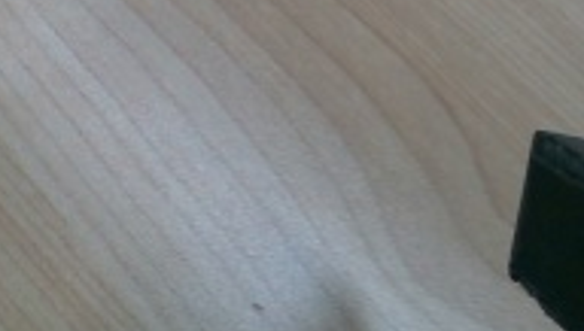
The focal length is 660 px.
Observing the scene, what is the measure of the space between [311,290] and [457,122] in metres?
0.053

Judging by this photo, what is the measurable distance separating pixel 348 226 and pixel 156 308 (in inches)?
1.73

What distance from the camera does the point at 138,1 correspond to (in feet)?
0.503

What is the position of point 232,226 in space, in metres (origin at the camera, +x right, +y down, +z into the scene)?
(-0.013, 0.013, 0.140)

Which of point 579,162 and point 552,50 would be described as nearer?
point 579,162

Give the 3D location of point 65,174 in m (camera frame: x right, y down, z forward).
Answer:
(-0.048, 0.002, 0.135)

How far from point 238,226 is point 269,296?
0.015 meters

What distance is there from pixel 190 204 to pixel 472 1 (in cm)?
9.0

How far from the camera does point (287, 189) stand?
5.72 inches

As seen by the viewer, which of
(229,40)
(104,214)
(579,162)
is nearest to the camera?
(579,162)

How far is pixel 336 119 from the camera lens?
0.505ft

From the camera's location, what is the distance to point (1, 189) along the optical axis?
0.130 metres

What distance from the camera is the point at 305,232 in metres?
0.143

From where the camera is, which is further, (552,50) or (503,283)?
(552,50)

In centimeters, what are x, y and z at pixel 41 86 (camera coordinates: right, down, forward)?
(-5.6, -1.8, 14.0)

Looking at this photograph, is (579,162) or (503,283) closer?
(579,162)

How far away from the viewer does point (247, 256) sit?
0.138m

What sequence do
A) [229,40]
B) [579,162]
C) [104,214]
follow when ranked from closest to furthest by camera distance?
[579,162] < [104,214] < [229,40]

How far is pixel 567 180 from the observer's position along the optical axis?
9.0 centimetres

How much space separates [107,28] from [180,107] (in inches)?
1.04

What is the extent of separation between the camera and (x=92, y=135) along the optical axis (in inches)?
5.48

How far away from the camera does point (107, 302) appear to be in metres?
0.128

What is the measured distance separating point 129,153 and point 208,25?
0.038m
